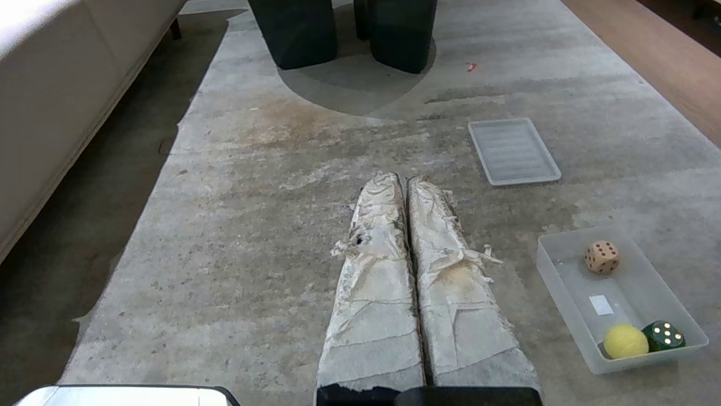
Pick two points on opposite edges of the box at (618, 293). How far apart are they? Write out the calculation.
Physical size ≈ 19.6 cm
Endpoints: (565, 322), (658, 273)
Size in the image = √((658 - 565)² + (322 - 273)²) = 105 px
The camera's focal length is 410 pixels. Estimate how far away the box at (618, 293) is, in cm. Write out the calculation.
Distance from the camera = focal length · physical size / size in the image = 410 · 19.6 / 105 = 76.5 cm
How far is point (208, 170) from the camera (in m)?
1.19
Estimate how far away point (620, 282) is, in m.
0.82
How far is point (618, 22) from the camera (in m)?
1.65
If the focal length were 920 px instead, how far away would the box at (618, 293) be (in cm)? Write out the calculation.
Distance from the camera = focal length · physical size / size in the image = 920 · 19.6 / 105 = 171.7 cm
